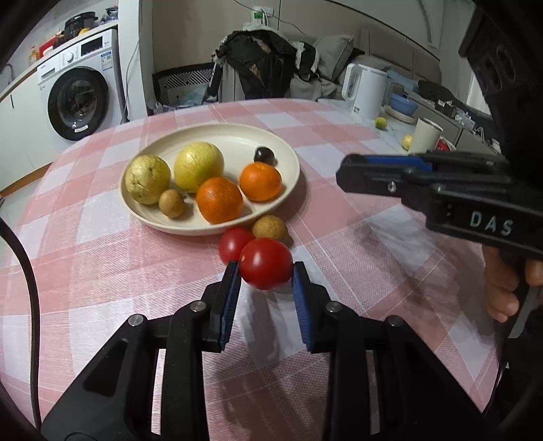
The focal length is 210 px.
From where this photo was taken, how far away is the point at <205, 365>? Reply in plain English.
Roughly 10 centimeters.
From where this photo was taken, how far away is the point at <432, 246>? Reply in plain English.
Roughly 18 centimeters.
From where this photo was taken, how far away is the point at <363, 119>? Reply in plain English.
Roughly 72 centimeters.
From where this photo was taken, how far away is the point at <129, 310>? Reply in plain English.
Roughly 12 centimeters.
From where this photo was taken, how far away is the point at <412, 196>? Reply in plain English.
Roughly 9 centimeters.
From where this photo was taken, how far away is the point at <186, 93>? Reply in plain English.
Roughly 144 centimeters.
Estimate the camera's range to the point at <192, 40>. Reply in plain English.
Depth: 115 centimeters.
